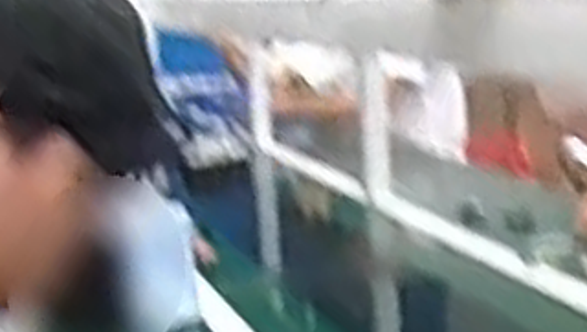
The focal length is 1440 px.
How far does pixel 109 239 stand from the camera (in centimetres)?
156.2

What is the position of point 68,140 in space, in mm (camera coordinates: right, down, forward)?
(-150, -17, 957)

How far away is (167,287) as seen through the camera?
1.588m

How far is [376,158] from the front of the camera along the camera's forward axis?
2484 millimetres

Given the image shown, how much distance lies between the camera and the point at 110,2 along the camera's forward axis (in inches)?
39.05

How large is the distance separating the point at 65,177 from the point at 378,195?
1.575 meters

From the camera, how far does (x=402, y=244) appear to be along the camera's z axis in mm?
2605

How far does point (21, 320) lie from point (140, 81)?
0.572 metres

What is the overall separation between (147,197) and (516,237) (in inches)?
33.99

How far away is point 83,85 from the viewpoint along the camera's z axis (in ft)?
3.289

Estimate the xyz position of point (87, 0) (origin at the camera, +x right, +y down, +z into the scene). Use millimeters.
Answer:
(-140, -112, 970)

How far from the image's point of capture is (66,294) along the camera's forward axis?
1.545 meters

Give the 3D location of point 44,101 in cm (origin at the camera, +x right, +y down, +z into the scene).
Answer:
(-15.7, -4.1, 90.7)

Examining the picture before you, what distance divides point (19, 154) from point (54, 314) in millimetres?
656

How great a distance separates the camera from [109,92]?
1.029 meters

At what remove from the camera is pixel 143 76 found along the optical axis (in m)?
1.027

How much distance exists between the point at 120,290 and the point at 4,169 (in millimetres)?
683
